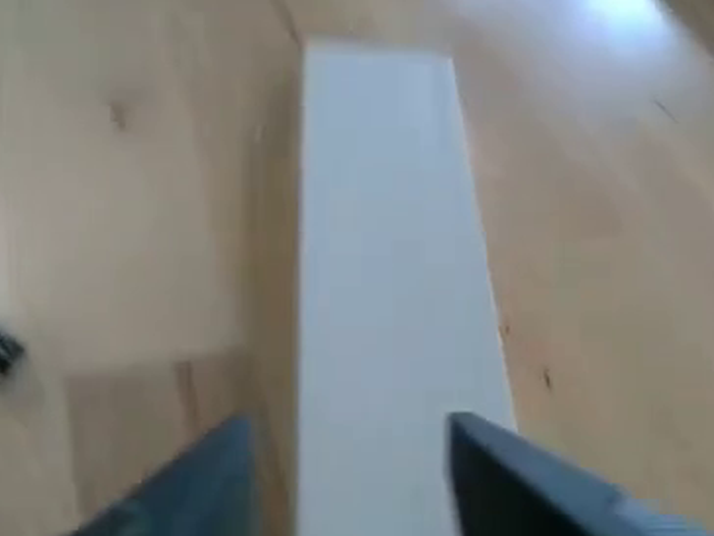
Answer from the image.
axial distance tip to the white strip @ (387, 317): 6.1cm.
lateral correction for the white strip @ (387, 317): Right.
